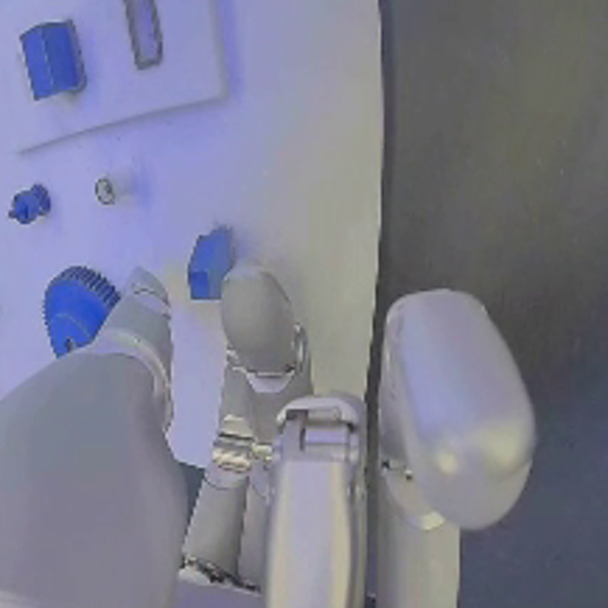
What distance separates the board at (304, 79) from the camera?
(a) 8.4 centimetres
(b) 17.3 centimetres
(c) 12.0 centimetres
Answer: c
Which is the far one, the spot at pixel (225, 7) or the spot at pixel (231, 250)?
(a) the spot at pixel (231, 250)
(b) the spot at pixel (225, 7)
Answer: a
Give me the depth of the spot at pixel (79, 79).
(a) 6.4 centimetres
(b) 11.7 centimetres
Answer: b
does the spot at pixel (315, 329) exceed 34 centimetres in distance from the camera
(a) No
(b) Yes
Answer: a
How much farther from the viewer is the spot at pixel (318, 326) than the spot at pixel (267, 141)?
(a) 4.8 centimetres
(b) 17.9 centimetres
(c) 9.3 centimetres
(d) 2.5 centimetres
Answer: d
Quick one: depth of the spot at pixel (477, 222)?
(a) 13.5 centimetres
(b) 8.8 centimetres
Answer: a
Quick check: how far is the board at (304, 79) from the spot at pixel (231, 250)?
(a) 8.2 centimetres
(b) 5.7 centimetres
Answer: b
If you stretched a string from the spot at pixel (267, 141) straight to the spot at pixel (225, 7), how long would it be?
(a) 0.7 centimetres
(b) 4.0 centimetres
(c) 2.2 centimetres
(d) 1.2 centimetres
Answer: b
